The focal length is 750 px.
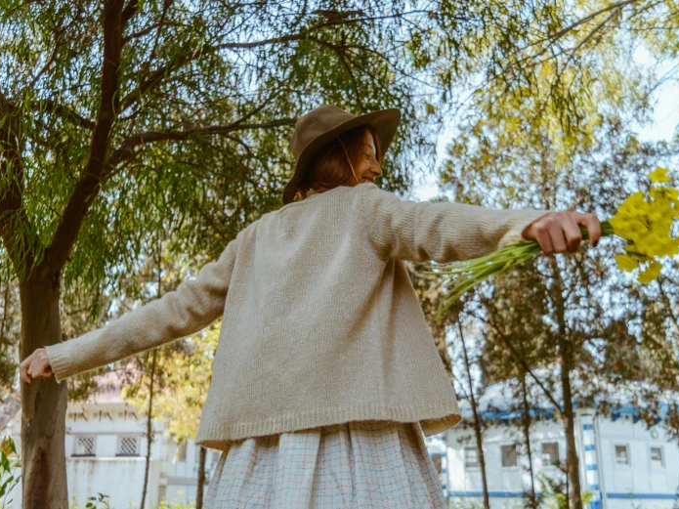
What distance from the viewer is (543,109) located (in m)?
5.40

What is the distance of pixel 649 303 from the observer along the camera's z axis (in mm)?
8056

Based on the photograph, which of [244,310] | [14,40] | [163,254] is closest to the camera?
[244,310]

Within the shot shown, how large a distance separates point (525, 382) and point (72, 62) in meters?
6.62

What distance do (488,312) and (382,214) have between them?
23.0 feet

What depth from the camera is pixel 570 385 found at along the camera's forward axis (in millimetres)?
8292

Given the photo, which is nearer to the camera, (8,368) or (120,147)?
(120,147)

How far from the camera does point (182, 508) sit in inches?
428

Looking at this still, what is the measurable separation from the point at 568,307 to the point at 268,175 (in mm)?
4462

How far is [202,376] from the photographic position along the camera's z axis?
955 cm

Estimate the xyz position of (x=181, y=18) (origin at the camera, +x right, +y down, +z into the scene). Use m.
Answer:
(-0.83, -1.24, 3.91)

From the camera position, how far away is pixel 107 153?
12.9 ft

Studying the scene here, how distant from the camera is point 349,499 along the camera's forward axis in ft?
4.95

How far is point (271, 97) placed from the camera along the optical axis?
4524 millimetres

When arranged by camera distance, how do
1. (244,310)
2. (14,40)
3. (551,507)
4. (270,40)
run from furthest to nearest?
1. (551,507)
2. (270,40)
3. (14,40)
4. (244,310)

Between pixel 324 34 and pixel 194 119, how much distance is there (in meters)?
0.93

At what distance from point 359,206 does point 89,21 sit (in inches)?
101

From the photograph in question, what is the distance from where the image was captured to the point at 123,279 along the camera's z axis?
496 centimetres

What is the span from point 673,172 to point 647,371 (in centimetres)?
224

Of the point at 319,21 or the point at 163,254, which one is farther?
the point at 163,254

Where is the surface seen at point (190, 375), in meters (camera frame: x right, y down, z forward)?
(-1.90, 1.55, 9.56)

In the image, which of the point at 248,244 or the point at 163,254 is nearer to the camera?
the point at 248,244

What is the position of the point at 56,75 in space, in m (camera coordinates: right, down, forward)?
(-1.31, -0.83, 3.45)
